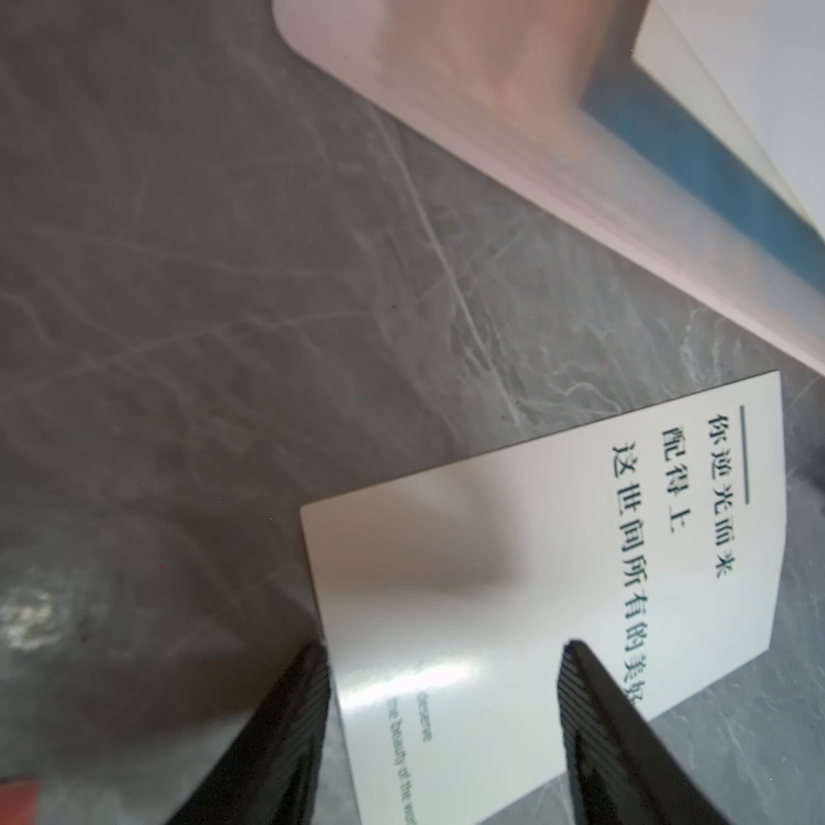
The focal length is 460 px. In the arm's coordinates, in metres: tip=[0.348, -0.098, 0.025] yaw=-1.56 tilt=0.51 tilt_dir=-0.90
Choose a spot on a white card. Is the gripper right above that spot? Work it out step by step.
White card: at (524, 548)
Going straight down, the gripper lands at: (428, 634)
Offset right in the image ~ 0.024 m
Offset up in the image ~ 0.015 m
Image right, in the arm's axes = (cos(yaw), sin(yaw)) = (cos(-1.56), sin(-1.56)) = (0.011, -1.000)
Image up, in the arm's axes = (-sin(yaw), cos(yaw)) = (1.000, 0.011)
Move = offset right * image right + offset up * image up = 0.024 * (0.011, -1.000) + 0.015 * (1.000, 0.011) = (0.015, -0.024) m
Target = tip + move = (0.348, -0.098) + (0.015, -0.024) = (0.363, -0.122) m
Distance to move = sqrt(0.015**2 + (-0.024)**2) = 0.028 m
Lined up (within 0.02 m)? 0.028 >= 0.02, so no
